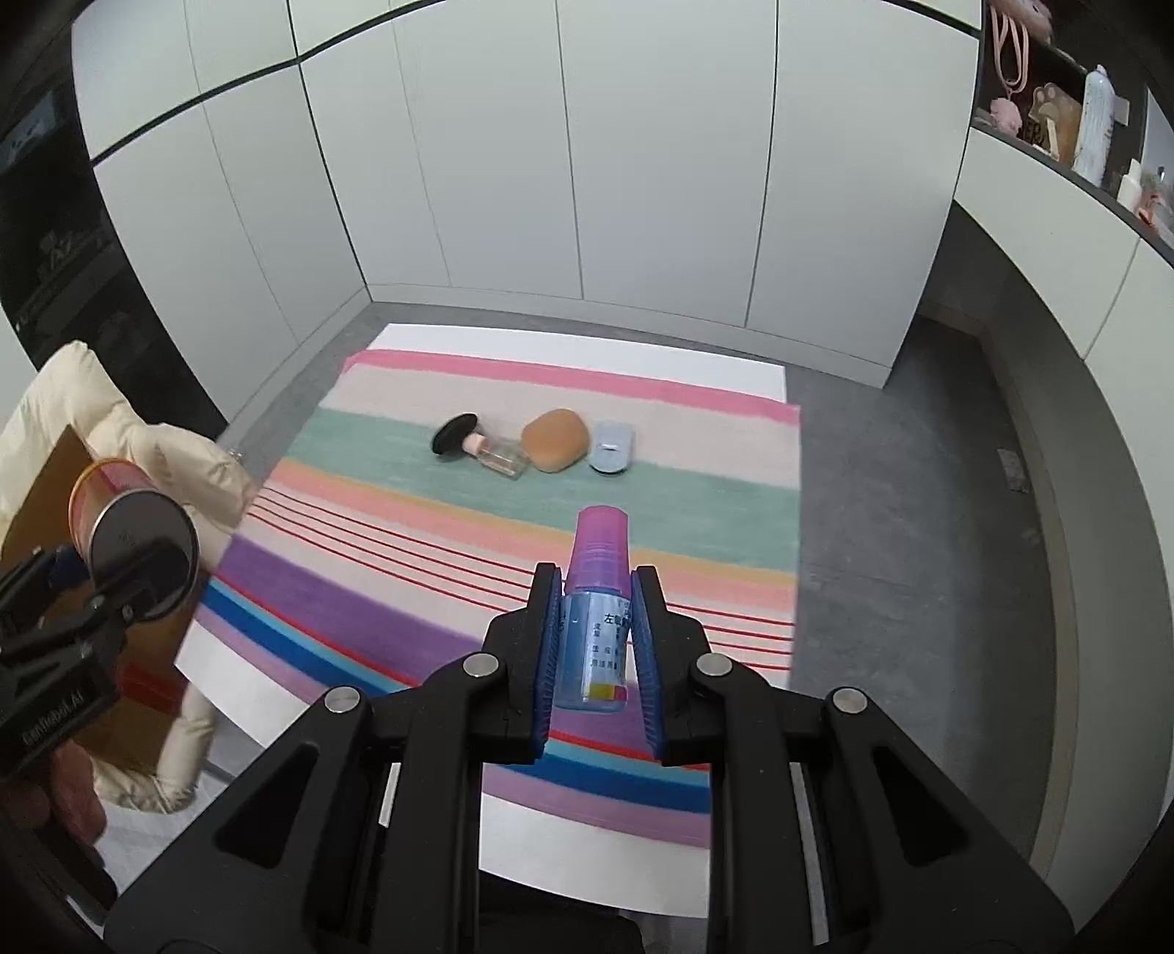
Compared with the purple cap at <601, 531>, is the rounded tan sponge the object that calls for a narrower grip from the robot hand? no
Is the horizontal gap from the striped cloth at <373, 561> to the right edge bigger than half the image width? yes
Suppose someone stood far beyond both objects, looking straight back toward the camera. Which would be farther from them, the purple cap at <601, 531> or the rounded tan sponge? the purple cap
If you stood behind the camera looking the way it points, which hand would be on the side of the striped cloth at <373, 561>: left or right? left
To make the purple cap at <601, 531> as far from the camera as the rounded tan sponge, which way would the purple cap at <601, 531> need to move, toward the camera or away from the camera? away from the camera
